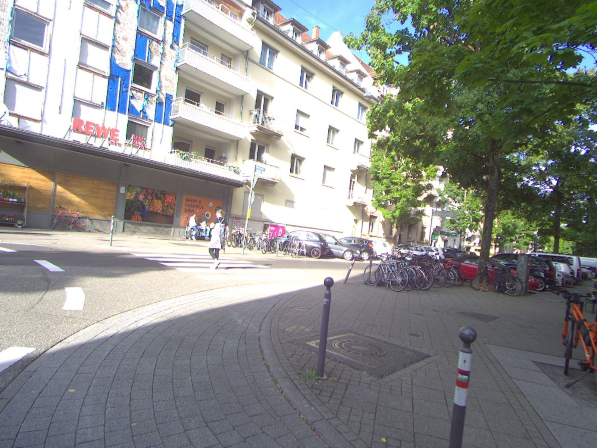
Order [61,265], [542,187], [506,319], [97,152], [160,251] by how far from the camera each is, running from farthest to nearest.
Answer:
[542,187], [97,152], [160,251], [61,265], [506,319]

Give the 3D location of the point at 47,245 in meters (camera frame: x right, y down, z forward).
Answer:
(-7.71, 0.65, 11.65)

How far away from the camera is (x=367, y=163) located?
3365 centimetres

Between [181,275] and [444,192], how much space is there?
40.6 meters

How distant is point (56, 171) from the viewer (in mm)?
16753

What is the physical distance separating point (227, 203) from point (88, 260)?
46.2 ft

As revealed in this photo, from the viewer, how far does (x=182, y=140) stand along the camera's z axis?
74.3 ft

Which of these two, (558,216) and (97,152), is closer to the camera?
(97,152)

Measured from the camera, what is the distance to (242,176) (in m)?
24.5

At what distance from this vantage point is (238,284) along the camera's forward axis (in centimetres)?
898

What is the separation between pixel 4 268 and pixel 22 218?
1007 centimetres

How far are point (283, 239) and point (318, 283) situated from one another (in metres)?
10.8

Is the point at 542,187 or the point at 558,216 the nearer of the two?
the point at 542,187

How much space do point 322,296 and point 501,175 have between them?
11.3 m

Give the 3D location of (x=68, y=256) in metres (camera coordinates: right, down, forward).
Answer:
(-6.07, 0.83, 9.94)

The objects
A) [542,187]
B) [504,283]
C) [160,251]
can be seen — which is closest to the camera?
[504,283]

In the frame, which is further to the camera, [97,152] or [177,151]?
[177,151]

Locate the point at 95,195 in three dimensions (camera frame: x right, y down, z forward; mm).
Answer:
(-9653, -1313, 17983)

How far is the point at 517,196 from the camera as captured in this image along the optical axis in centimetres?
1622

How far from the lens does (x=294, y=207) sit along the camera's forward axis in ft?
93.2

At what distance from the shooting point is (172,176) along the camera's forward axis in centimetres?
2071

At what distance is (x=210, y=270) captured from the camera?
1073cm

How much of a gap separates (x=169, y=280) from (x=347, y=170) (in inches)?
1043
